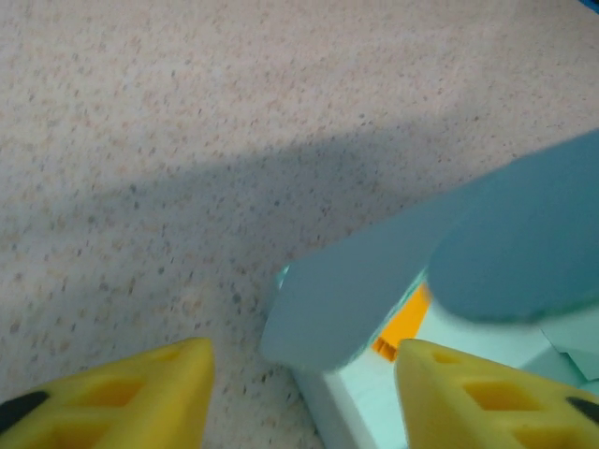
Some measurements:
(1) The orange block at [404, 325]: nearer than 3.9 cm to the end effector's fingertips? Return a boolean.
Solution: False
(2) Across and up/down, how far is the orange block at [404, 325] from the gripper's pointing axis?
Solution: 4.7 cm right, 4.7 cm down
